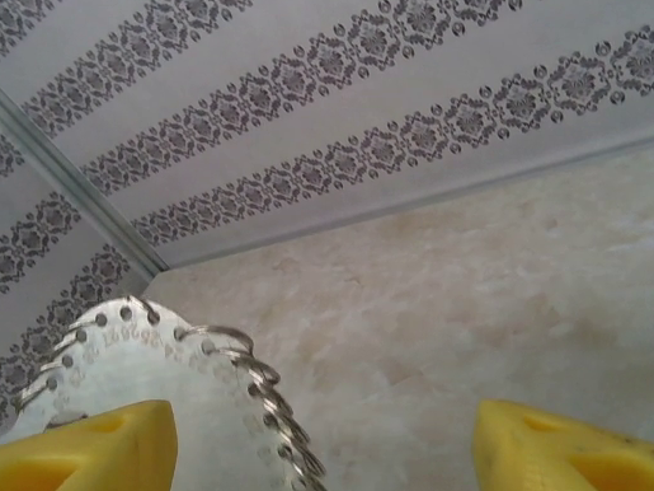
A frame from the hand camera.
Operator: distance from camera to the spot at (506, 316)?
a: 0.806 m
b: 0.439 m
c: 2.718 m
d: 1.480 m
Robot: b
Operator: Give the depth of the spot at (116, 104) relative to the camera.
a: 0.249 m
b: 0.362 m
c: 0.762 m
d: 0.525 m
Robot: c
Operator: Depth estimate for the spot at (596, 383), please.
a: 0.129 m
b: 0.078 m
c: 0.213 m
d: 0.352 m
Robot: d
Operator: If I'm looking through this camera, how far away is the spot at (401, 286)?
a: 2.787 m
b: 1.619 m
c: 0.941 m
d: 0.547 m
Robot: d
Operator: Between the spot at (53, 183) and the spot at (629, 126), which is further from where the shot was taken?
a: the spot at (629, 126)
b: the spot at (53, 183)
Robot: b
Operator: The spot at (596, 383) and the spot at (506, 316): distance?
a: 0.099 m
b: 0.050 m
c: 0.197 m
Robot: a
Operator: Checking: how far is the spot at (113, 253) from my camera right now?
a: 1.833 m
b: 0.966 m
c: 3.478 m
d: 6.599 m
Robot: b
